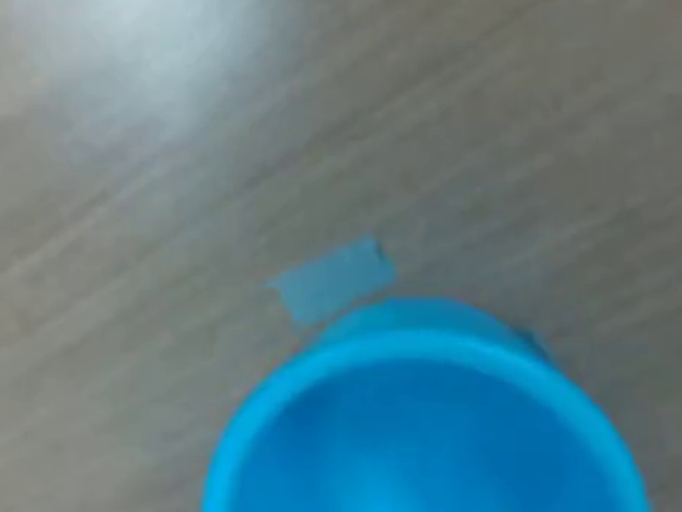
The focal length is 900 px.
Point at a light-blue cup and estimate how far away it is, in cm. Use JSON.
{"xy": [428, 481], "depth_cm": 27.1}
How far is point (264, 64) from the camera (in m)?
0.256
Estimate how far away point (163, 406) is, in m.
0.288
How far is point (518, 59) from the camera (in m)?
0.244
